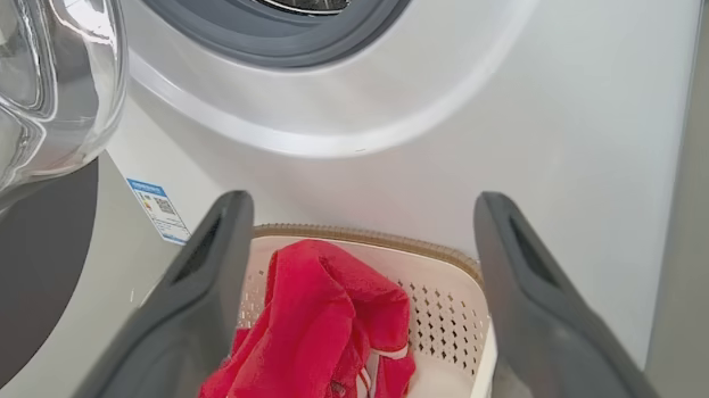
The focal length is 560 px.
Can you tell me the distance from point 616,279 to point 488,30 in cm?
22.3

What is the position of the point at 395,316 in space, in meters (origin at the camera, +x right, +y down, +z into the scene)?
(0.036, 0.108, 0.532)

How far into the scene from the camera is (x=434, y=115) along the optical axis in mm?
421

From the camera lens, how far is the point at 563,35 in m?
0.33

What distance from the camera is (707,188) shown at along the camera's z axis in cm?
68.2

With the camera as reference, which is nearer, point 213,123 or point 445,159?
point 445,159

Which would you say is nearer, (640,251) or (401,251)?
(640,251)

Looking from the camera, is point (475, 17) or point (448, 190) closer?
point (475, 17)

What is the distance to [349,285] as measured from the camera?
0.49 m

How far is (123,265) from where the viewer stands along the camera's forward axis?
2.700 feet

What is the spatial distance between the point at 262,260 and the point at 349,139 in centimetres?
17.4

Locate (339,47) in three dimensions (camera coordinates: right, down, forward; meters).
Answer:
(-0.013, -0.120, 0.437)

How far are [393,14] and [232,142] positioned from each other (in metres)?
0.23

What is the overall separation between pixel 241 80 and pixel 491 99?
0.797 ft

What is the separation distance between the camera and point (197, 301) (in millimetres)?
83

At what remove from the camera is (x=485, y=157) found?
0.42 metres

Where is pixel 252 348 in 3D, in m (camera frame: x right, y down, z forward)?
(-0.084, 0.120, 0.463)

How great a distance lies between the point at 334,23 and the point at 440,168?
14.1 centimetres

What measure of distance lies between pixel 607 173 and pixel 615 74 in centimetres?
7.7

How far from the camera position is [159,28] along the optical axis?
0.52 m

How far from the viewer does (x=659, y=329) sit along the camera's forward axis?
56.1 cm
